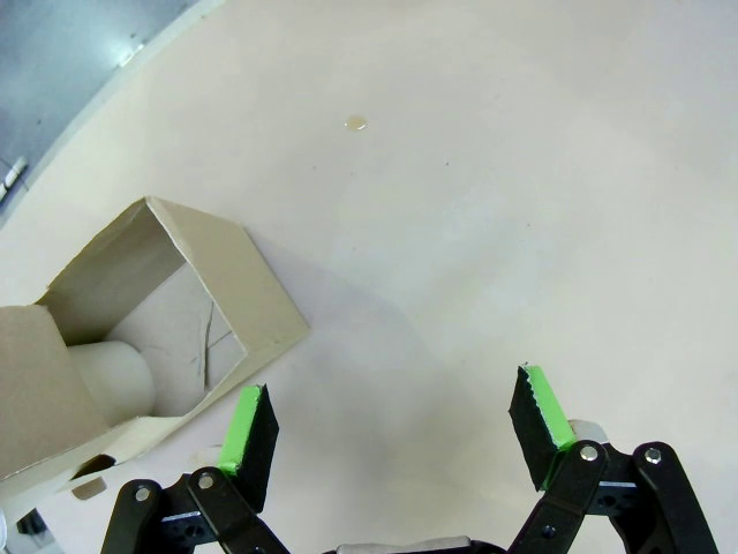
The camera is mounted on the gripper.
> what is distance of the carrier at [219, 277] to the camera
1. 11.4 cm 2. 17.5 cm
2
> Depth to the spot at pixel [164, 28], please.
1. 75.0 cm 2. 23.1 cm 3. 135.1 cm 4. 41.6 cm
3
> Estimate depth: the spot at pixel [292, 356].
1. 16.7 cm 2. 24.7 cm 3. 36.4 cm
2
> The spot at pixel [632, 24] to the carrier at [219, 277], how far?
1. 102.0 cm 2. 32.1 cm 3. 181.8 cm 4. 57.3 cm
2
